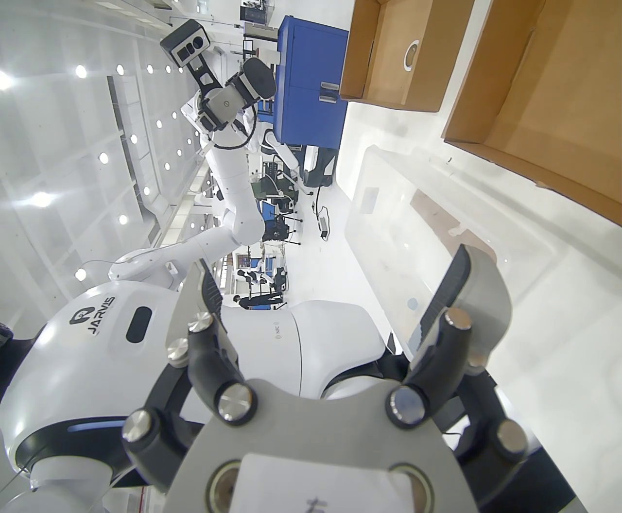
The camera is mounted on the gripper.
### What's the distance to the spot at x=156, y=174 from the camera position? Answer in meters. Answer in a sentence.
I'd say 4.99 metres.

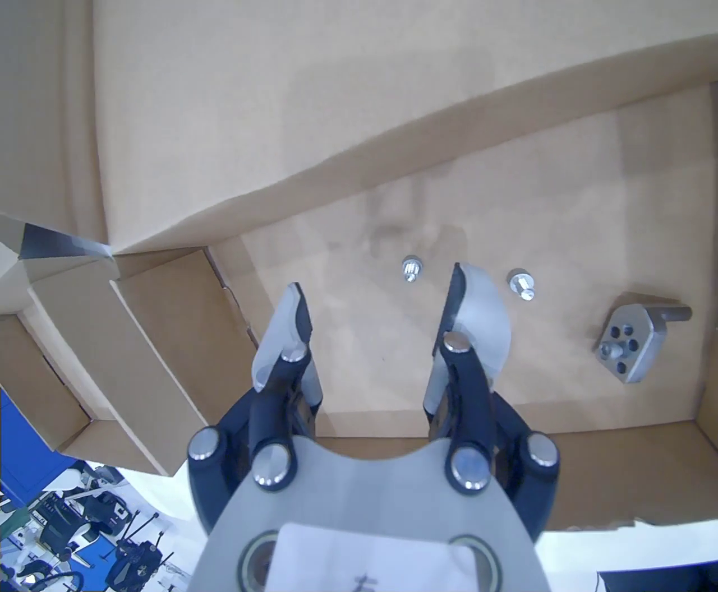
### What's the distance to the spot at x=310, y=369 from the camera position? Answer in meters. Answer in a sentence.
I'd say 0.09 metres.

